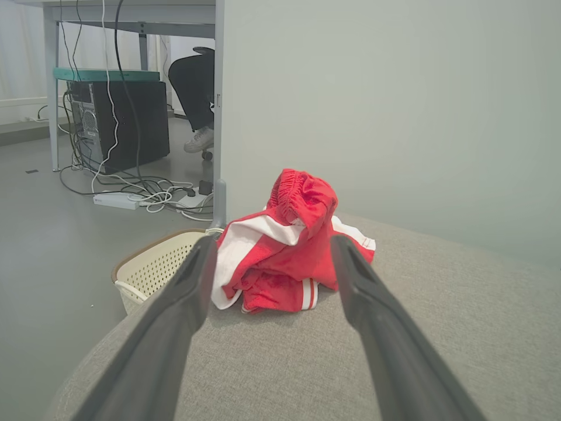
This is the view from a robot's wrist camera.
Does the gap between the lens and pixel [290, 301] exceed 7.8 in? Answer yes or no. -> Yes
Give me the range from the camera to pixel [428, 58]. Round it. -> 63 cm
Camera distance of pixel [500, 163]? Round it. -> 64 cm
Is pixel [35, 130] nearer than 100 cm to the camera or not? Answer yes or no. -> No
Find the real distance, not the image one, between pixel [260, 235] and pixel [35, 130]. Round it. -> 253 cm
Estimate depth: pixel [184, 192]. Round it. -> 150 cm
